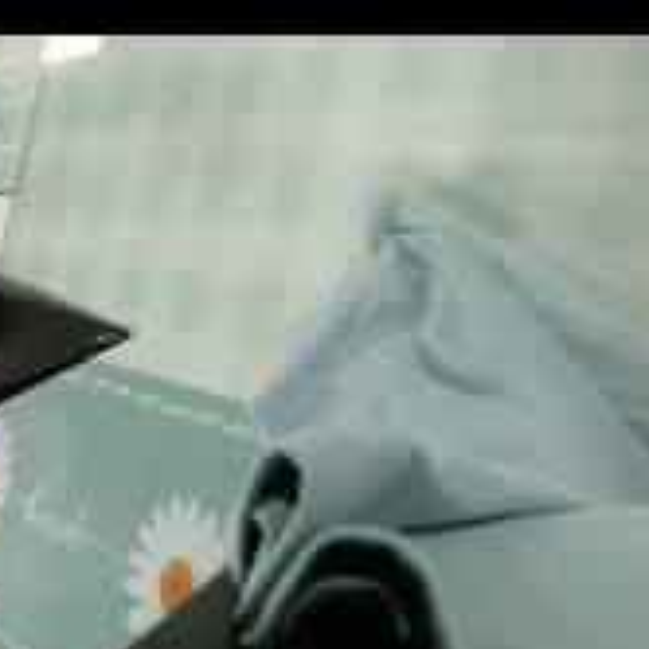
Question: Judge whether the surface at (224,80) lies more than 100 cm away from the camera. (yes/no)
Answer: no

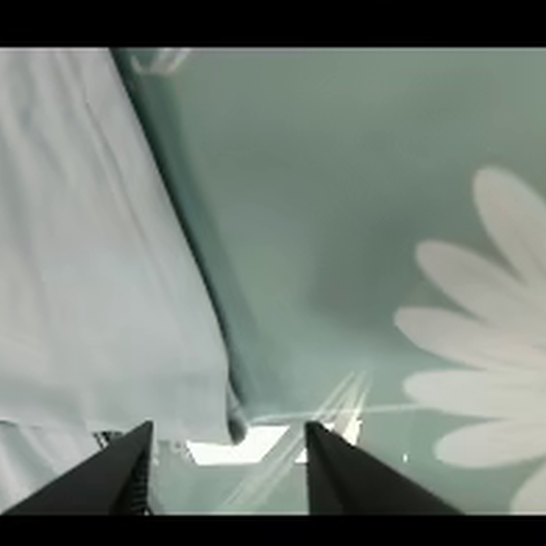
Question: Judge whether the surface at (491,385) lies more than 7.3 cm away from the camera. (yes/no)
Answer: yes

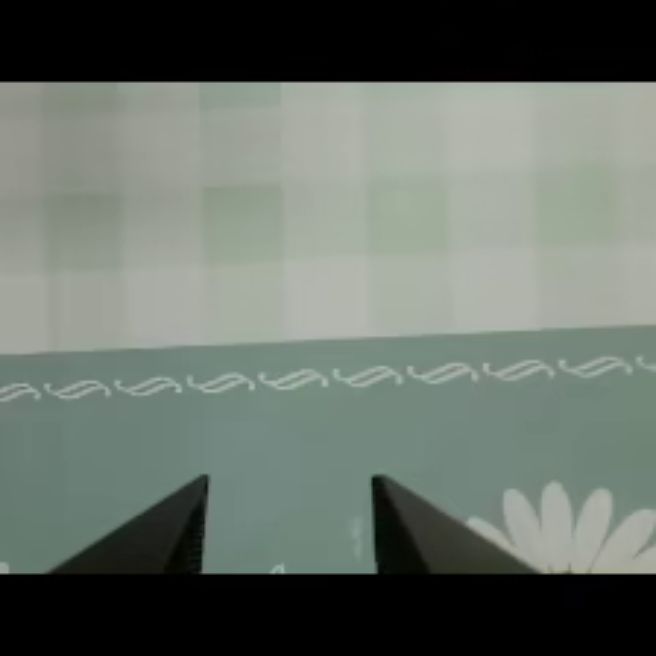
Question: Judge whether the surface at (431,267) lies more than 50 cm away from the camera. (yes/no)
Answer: no

